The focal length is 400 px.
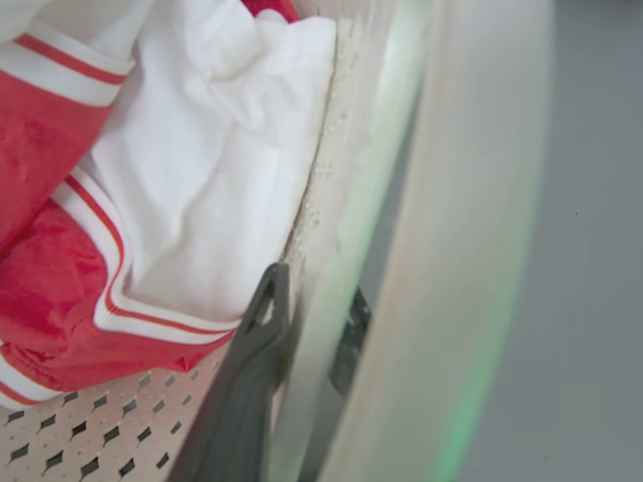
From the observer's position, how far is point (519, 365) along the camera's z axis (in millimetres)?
395

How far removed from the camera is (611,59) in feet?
1.32

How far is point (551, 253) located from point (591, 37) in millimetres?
216

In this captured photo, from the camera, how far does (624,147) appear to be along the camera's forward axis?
40.7cm

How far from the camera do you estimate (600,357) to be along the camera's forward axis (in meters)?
0.40

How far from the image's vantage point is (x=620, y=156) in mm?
407

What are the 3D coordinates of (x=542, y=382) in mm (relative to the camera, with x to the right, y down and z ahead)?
(216, 139, 395)

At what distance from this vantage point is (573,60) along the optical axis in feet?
1.32

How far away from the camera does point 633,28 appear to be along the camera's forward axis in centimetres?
40.1

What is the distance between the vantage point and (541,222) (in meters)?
0.41

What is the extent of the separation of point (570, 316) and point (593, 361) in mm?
50

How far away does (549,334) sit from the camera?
400 millimetres

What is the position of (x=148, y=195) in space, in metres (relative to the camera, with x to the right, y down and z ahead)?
(-0.074, -0.019, 0.167)

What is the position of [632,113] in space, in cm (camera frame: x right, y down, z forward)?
(30.7, -12.6, 40.5)

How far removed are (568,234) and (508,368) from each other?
14.5 cm

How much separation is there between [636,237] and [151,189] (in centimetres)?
45.7

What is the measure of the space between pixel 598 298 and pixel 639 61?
9.36 inches
